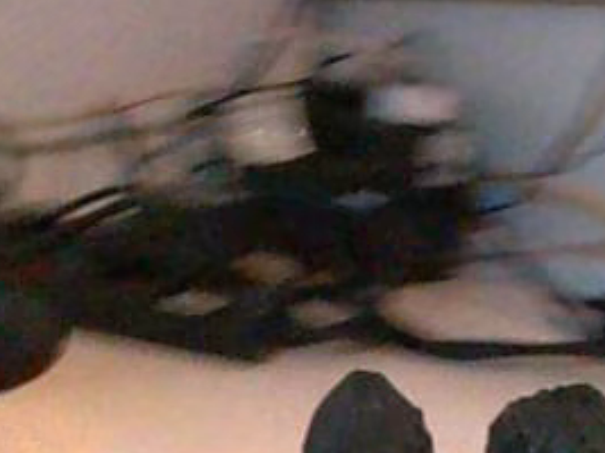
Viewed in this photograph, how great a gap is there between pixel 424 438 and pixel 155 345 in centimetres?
36.8

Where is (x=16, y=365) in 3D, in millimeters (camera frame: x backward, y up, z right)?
(-168, -26, -51)

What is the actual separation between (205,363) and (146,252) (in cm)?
6.1

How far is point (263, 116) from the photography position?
61.3 cm

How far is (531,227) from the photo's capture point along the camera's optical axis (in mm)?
619

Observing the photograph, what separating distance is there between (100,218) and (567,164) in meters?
0.307

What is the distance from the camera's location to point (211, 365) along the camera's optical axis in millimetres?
428

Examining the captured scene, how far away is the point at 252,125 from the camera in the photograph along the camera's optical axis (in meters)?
0.610

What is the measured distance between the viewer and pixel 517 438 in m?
0.090

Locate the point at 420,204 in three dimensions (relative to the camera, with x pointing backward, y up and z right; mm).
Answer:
(-599, 13, 78)

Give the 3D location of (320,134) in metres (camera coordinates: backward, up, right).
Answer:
(-0.617, 0.059, 0.013)

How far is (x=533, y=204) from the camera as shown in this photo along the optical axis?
619 millimetres

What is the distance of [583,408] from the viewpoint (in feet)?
0.286

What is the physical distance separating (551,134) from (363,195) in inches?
5.48

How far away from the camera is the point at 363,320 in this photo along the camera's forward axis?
1.554 feet

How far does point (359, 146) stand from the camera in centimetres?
60.3
